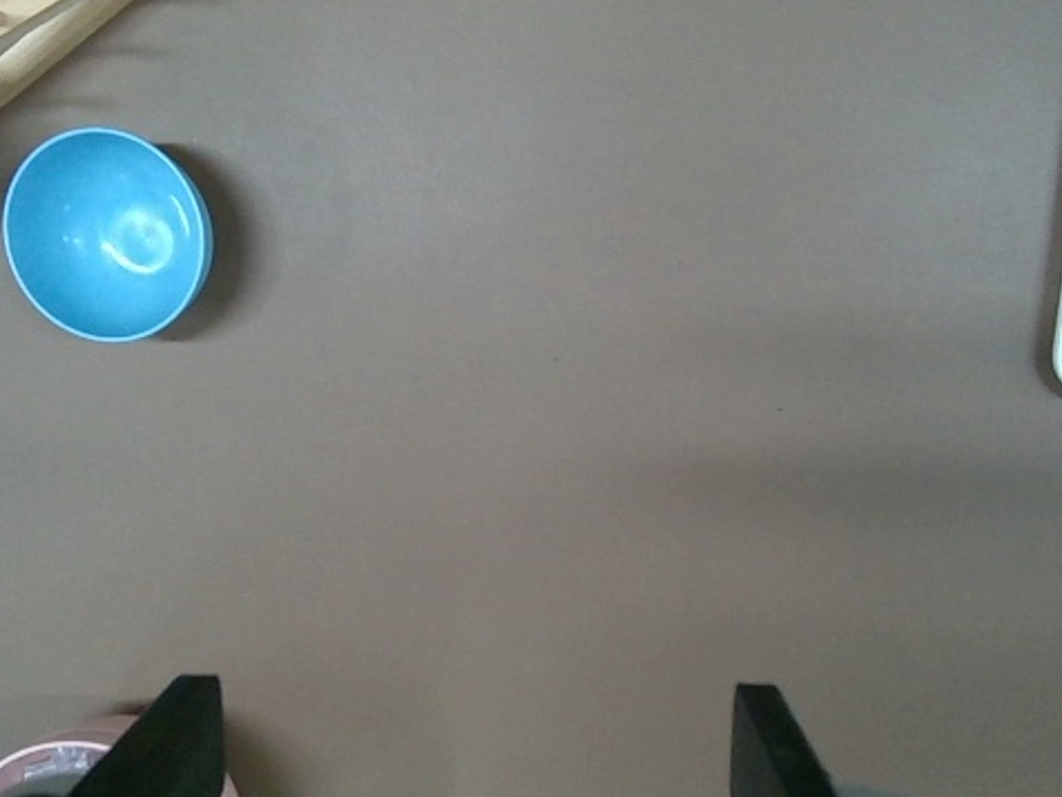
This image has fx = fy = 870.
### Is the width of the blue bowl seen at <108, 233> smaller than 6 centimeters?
no

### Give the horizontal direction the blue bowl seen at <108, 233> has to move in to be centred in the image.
right

